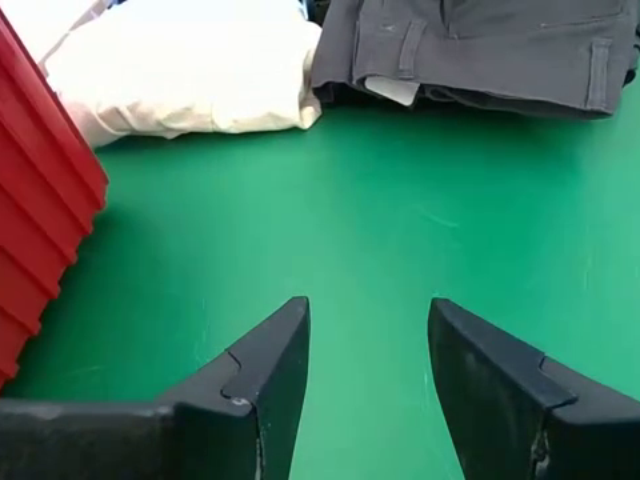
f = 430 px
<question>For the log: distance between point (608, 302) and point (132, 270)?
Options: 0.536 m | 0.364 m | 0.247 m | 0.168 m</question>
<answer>0.364 m</answer>
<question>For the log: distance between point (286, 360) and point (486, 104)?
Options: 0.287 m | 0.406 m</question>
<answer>0.406 m</answer>
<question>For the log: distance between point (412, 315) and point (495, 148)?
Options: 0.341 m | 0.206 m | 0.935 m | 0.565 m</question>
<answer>0.206 m</answer>
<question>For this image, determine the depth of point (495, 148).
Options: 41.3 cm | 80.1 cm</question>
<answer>41.3 cm</answer>
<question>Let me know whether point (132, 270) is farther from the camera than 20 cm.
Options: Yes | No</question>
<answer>Yes</answer>
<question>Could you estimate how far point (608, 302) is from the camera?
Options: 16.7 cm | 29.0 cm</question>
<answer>29.0 cm</answer>
